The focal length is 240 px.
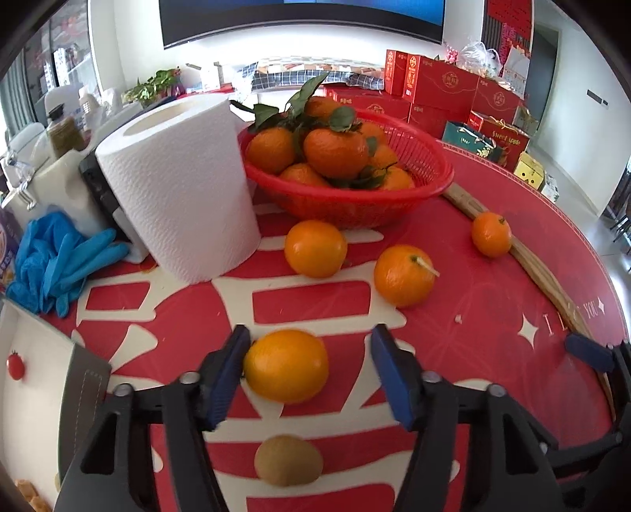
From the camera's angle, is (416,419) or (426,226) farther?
(426,226)

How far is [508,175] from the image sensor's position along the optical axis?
0.840 feet

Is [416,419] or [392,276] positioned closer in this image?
[416,419]

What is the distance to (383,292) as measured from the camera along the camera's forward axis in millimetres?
128

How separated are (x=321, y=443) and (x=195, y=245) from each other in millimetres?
123

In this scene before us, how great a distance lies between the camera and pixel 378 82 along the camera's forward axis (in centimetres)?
108.5

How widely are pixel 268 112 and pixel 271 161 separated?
3.6 centimetres

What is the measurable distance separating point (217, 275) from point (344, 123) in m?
0.136

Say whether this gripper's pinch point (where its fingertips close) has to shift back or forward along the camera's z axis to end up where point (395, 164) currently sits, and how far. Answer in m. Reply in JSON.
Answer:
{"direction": "forward", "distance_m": 0.044}

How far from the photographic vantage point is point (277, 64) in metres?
0.996

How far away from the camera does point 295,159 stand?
154mm

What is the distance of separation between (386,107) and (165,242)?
1309 millimetres

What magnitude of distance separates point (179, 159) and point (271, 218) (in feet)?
0.322

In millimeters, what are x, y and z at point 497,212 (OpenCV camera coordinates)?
(200, -59, 195)

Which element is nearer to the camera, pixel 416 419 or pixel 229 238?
pixel 416 419

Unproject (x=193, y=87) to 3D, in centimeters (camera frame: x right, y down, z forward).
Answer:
(-81.2, -126.3, 118.9)

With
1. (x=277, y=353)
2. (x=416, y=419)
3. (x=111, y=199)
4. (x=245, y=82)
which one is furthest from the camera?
(x=245, y=82)

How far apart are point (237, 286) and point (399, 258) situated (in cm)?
9.6

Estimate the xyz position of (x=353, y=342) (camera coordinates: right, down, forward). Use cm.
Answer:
(2.3, 4.0, 12.3)

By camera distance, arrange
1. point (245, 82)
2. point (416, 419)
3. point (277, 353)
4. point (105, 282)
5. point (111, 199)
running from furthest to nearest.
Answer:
point (245, 82) > point (105, 282) > point (111, 199) > point (277, 353) > point (416, 419)

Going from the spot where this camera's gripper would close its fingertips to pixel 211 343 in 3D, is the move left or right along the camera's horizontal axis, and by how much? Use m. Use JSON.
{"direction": "left", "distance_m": 0.054}

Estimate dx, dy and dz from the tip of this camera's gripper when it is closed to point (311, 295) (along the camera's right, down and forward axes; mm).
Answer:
(1, -19, 10)

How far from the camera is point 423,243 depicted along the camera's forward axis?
0.544 feet

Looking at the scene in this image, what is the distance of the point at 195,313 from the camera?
133 mm

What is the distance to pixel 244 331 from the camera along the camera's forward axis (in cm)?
11.0

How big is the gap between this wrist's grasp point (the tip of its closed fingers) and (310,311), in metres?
0.011

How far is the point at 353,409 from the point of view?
0.102 metres
